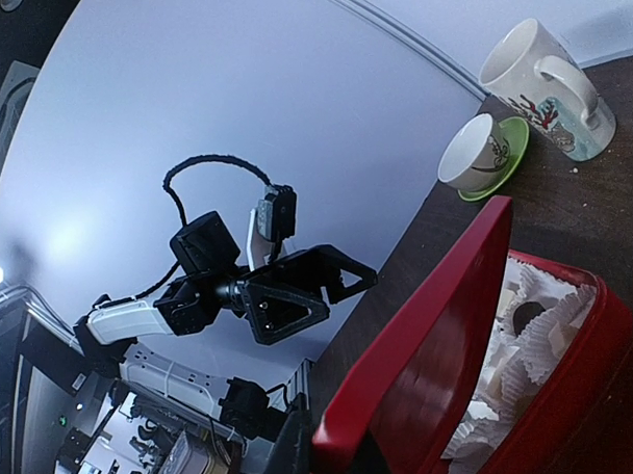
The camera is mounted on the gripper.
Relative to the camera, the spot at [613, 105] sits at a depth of 27.4 cm.
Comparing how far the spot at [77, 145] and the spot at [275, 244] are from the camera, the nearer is the spot at [275, 244].
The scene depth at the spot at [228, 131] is 68.1 cm.
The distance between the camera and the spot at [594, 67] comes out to 32.7 cm.
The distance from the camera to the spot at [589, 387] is 16.4 cm.
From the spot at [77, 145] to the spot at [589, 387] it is 92.7 cm.
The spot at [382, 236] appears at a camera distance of 73.7 cm.
